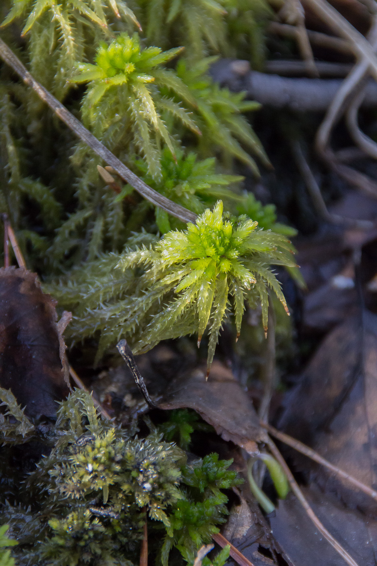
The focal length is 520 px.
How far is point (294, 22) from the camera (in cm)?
10.0
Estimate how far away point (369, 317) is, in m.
0.094
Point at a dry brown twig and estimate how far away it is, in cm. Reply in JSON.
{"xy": [313, 37], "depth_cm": 10.3}
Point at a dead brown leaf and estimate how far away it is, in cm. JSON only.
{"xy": [218, 404], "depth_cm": 7.4}
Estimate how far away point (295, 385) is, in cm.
9.0
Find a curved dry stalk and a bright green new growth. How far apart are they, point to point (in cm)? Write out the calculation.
Curved dry stalk: pixel (268, 366), depth ≈ 8.6 cm
Bright green new growth: pixel (175, 284), depth ≈ 7.6 cm
Difference across the image ≈ 2.1 cm
Depth difference = 8.6 - 7.6 = 1.0 cm
Distance = √(difference across the image² + depth difference²) = √(2.1² + 1.0²) = 2.3 cm
